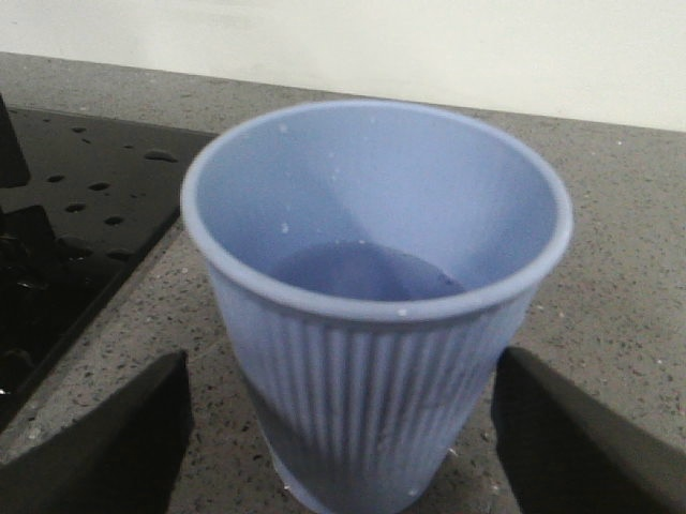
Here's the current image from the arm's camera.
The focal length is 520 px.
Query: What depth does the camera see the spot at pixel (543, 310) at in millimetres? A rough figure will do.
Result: Approximately 239 mm
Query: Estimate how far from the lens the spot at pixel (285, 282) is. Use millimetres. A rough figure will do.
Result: Approximately 145 mm
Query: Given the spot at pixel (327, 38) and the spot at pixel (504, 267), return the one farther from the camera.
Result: The spot at pixel (327, 38)
